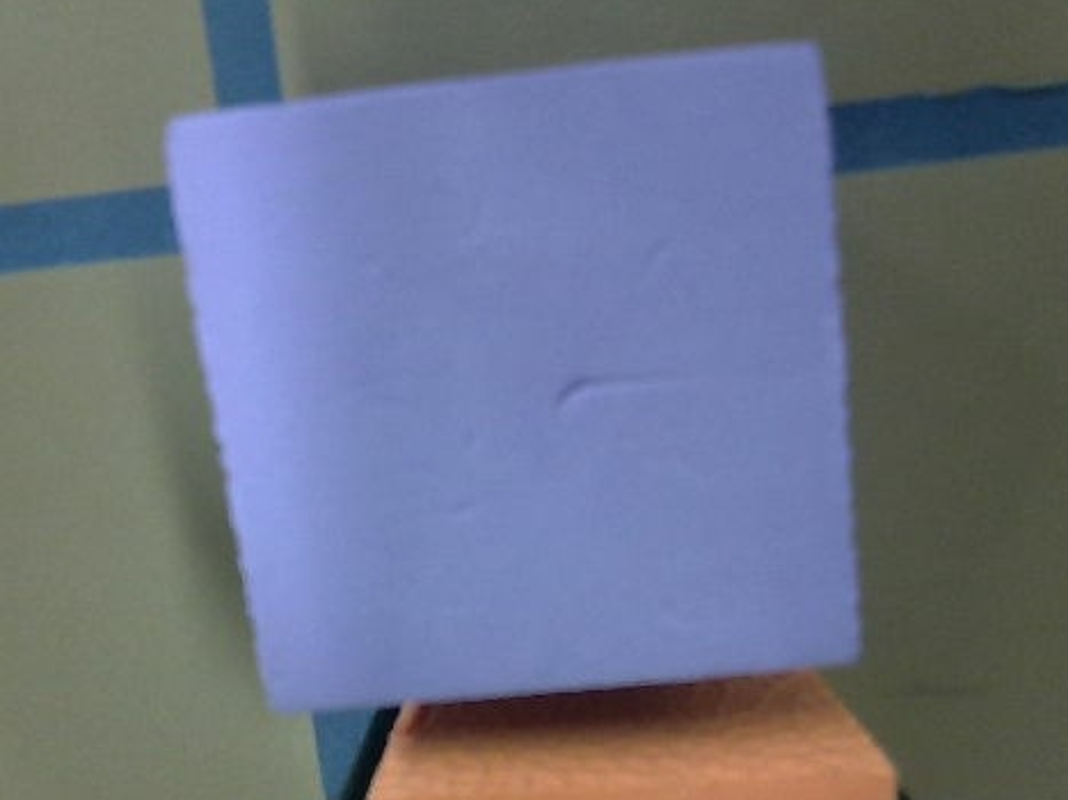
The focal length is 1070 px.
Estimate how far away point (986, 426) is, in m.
0.164
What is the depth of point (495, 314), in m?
0.101
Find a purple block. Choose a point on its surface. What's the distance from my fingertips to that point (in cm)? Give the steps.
Where the fingertips would meet: pixel (607, 747), depth ≈ 15.9 cm
Purple block: pixel (520, 318), depth ≈ 10.1 cm
Forward = object depth - fingertip depth = 10.1 - 15.9 = -5.8 cm
Right of the fingertips ≈ -1.2 cm
Down from the fingertips ≈ -5.5 cm
Total distance = sqrt(forward^2 + right^2 + down^2) = sqrt((-5.8)^2 + (-1.2)^2 + (-5.5)^2) = 8.1 cm
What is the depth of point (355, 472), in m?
0.104
